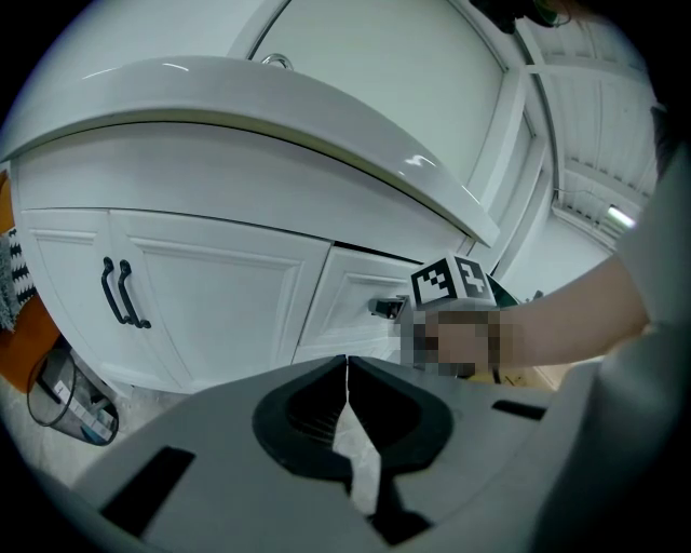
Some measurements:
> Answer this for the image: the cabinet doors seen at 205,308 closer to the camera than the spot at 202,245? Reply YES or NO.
NO.
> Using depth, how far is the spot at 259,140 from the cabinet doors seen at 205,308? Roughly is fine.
A string stretched from the spot at 259,140 to the cabinet doors seen at 205,308 would measure 9 in.
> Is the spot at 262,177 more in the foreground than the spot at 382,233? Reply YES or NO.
YES.
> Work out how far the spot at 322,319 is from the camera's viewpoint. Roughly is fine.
The camera is separated from the spot at 322,319 by 11 in.
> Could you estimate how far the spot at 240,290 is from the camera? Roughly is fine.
The spot at 240,290 sits 8 in from the camera.
